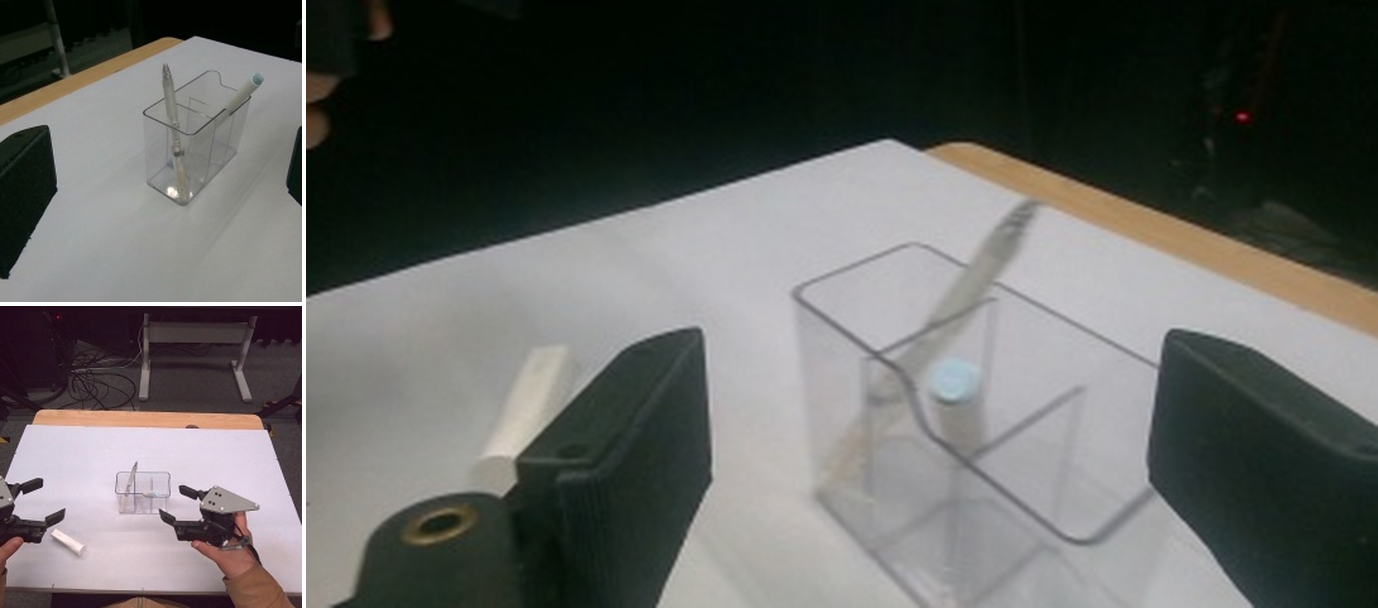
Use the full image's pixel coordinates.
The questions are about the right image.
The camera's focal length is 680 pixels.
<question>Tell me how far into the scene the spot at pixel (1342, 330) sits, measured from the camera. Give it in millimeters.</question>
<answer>About 384 mm</answer>
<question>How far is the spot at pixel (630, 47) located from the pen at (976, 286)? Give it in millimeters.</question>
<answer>About 889 mm</answer>
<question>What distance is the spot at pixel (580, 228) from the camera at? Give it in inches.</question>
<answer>About 20.4 in</answer>
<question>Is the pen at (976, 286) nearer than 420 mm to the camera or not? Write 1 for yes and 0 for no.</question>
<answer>1</answer>
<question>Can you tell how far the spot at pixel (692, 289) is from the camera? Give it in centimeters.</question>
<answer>About 44.0 cm</answer>
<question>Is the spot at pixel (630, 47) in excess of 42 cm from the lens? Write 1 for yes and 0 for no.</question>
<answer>1</answer>
